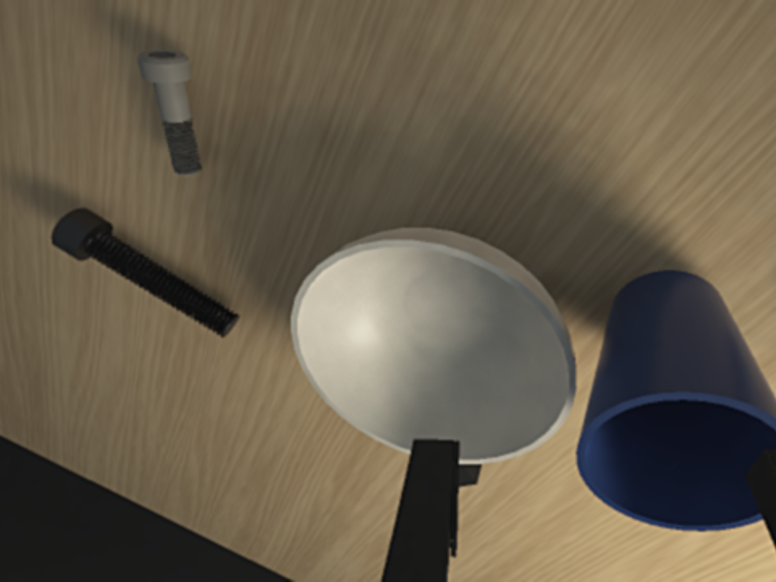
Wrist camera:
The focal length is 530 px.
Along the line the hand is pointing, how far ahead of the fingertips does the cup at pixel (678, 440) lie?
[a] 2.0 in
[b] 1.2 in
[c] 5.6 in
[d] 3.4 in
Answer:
a
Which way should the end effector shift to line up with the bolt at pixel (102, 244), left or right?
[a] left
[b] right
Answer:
a
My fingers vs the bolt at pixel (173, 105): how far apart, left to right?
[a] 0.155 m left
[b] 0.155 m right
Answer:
a
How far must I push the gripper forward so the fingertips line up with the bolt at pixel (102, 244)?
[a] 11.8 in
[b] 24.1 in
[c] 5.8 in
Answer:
c
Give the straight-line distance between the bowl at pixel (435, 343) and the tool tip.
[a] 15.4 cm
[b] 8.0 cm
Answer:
a
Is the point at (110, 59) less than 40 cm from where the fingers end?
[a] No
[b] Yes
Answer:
b
